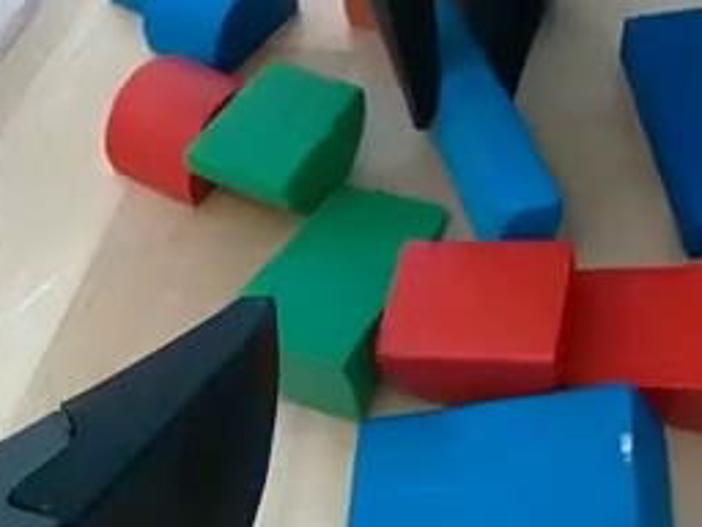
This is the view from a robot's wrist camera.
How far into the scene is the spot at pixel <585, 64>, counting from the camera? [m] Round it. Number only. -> 0.25
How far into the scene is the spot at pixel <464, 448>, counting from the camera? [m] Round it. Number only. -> 0.17
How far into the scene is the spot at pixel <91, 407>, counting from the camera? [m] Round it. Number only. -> 0.08
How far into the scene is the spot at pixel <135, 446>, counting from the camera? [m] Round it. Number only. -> 0.07
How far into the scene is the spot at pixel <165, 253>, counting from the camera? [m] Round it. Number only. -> 0.23
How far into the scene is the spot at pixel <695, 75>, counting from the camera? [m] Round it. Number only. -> 0.22
